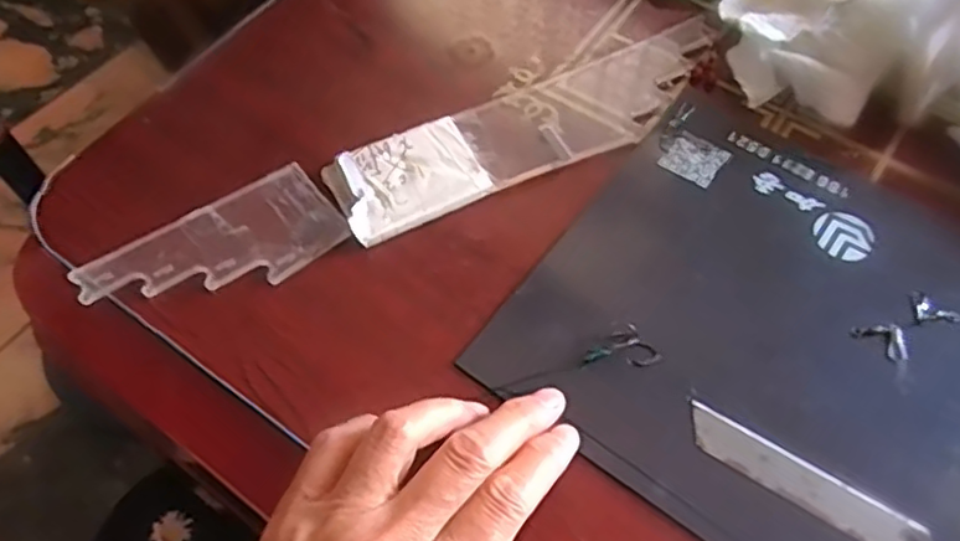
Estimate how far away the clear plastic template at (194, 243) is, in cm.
36.9
